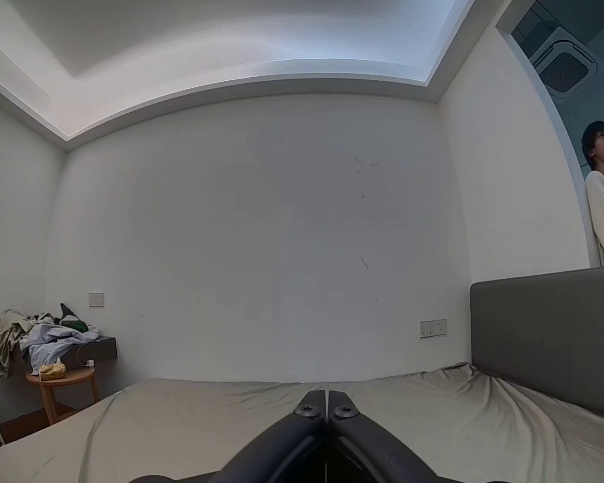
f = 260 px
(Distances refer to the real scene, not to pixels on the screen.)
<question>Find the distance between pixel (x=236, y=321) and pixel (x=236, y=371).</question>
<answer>0.28 metres</answer>
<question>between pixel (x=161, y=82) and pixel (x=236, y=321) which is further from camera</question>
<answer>Pixel (x=161, y=82)</answer>
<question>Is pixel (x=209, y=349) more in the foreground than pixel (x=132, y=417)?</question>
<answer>Nope</answer>
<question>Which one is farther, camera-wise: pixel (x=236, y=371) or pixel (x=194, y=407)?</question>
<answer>Pixel (x=236, y=371)</answer>
